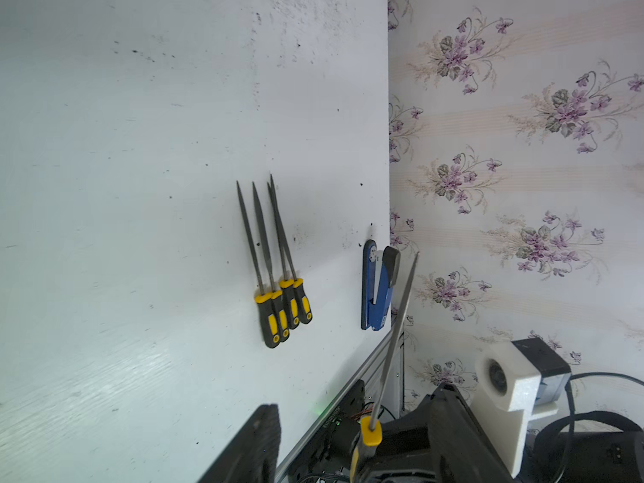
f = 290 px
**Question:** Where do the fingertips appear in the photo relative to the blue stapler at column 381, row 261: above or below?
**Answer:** below

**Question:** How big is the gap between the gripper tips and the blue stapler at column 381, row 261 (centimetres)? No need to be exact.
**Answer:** 43 centimetres

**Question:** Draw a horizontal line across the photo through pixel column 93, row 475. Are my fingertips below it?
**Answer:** no

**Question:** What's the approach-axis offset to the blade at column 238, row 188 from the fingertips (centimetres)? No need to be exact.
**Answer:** 22 centimetres

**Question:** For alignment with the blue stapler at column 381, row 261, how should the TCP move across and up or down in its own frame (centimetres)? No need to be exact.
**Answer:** right: 4 centimetres, down: 16 centimetres

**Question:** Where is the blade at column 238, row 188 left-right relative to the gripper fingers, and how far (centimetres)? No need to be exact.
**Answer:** left: 12 centimetres

